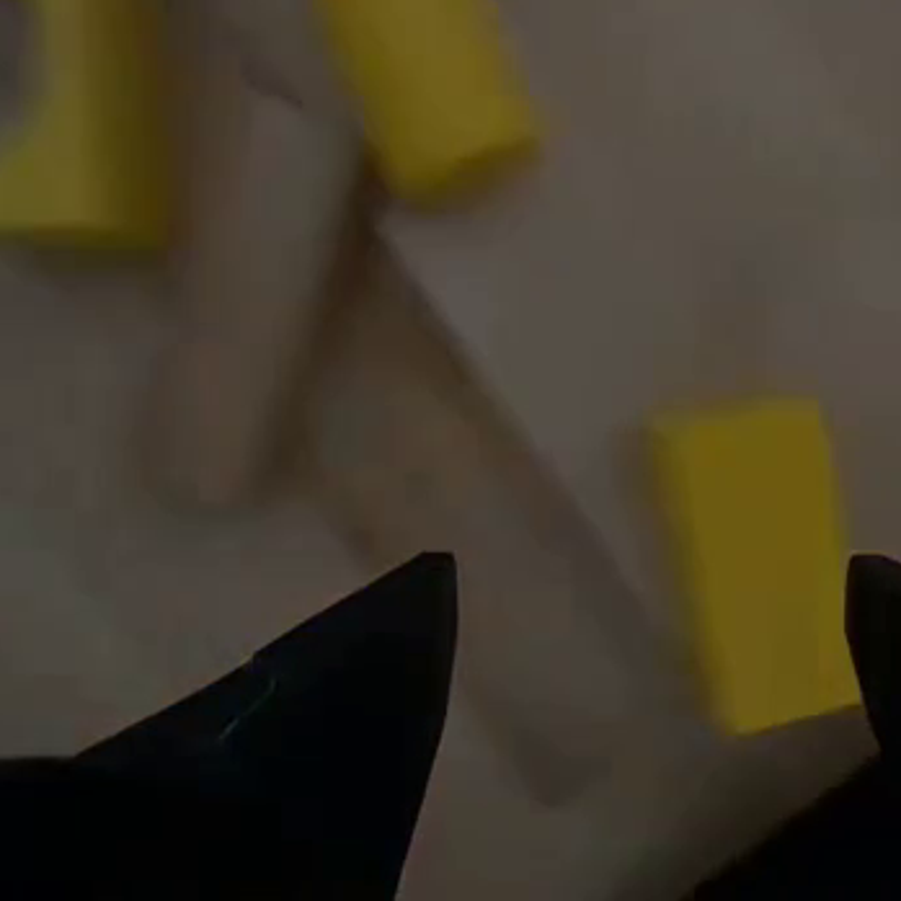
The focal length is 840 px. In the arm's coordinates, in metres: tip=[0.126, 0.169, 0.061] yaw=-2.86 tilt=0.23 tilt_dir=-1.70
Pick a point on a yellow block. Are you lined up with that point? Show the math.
Yellow block: at (752, 558)
Going straight down, the gripper lands at: (594, 477)
Error right in the image ~ 0.026 m
Error up in the image ~ -0.008 m
Image right, in the arm's axes = (cos(yaw), sin(yaw)) = (cos(-2.86), sin(-2.86)) = (-0.961, -0.278)
Image up, in the arm's axes = (-sin(yaw), cos(yaw)) = (0.278, -0.961)
Move = error right * image right + error up * image up = 0.026 * (-0.961, -0.278) + (-0.008) * (0.278, -0.961) = (-0.027, 0.000) m
New position = tip + move = (0.126, 0.169) + (-0.027, 0.000) = (0.099, 0.169) m
Length of the move = sqrt((-0.027)**2 + 0.000**2) = 0.027 m
Lined up (within 0.02 m)? 0.027 >= 0.02, so no
